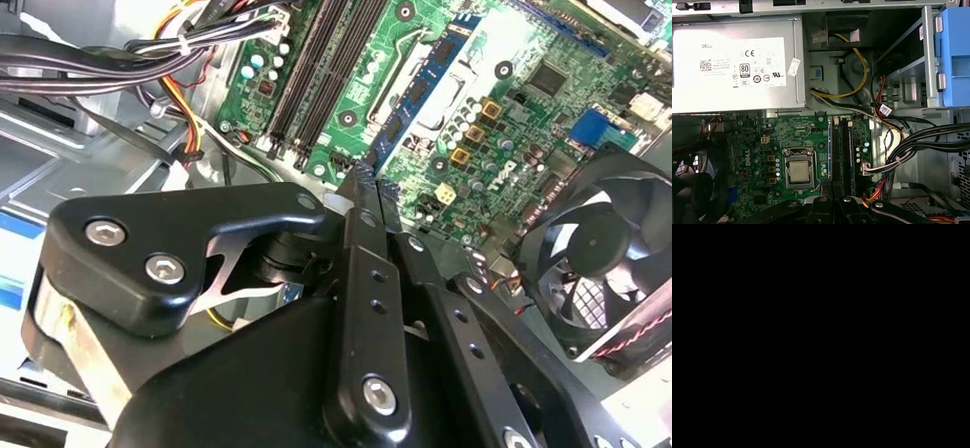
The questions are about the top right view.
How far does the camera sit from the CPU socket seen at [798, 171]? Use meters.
0.295 m
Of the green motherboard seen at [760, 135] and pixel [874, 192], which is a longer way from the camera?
the green motherboard seen at [760, 135]
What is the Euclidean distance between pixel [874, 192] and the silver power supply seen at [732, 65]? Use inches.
9.4 in
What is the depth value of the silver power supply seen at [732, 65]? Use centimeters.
16.0 cm
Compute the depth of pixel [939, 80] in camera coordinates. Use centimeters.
15.6 cm
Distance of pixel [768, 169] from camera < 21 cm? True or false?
false
